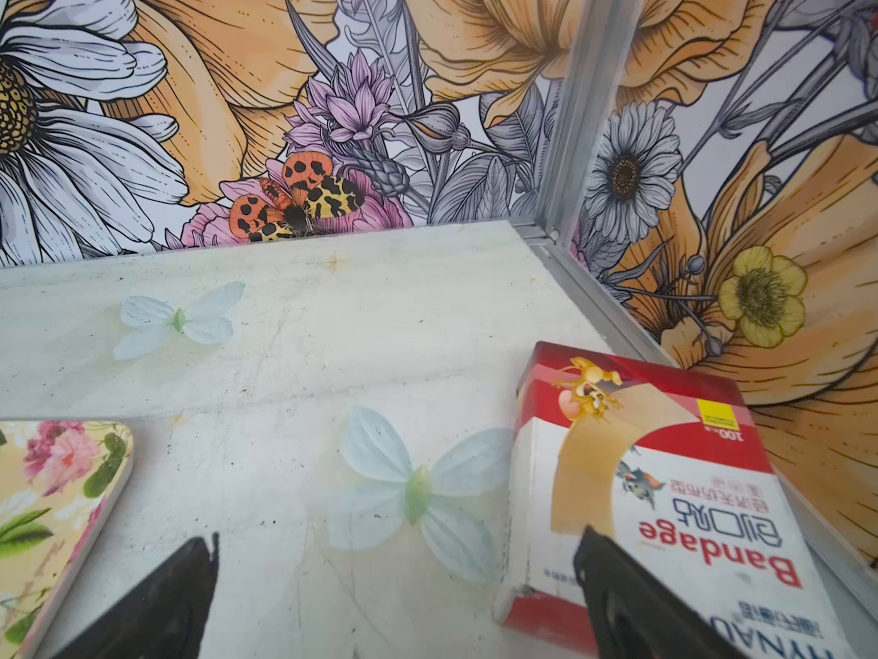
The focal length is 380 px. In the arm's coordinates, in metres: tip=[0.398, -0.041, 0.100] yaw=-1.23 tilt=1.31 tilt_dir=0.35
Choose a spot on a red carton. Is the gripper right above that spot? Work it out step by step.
Red carton: pixel (638, 451)
Spot straight below the gripper: (406, 652)
Offset right in the image ≈ 0.111 m
Offset up in the image ≈ 0.064 m
Image right, in the arm's axes = (cos(yaw), sin(yaw)) = (cos(-1.23), sin(-1.23)) = (0.334, -0.942)
Image up, in the arm's axes = (-sin(yaw), cos(yaw)) = (0.942, 0.334)
Move = offset right × image right + offset up × image up = 0.111 × (0.334, -0.942) + 0.064 × (0.942, 0.334) = (0.097, -0.083) m
New position = tip + move = (0.398, -0.041) + (0.097, -0.083) = (0.495, -0.124) m
Length of the move = √(0.097² + (-0.083)²) = 0.128 m
Lined up (within 0.02 m)? 0.128 ≥ 0.02, so no
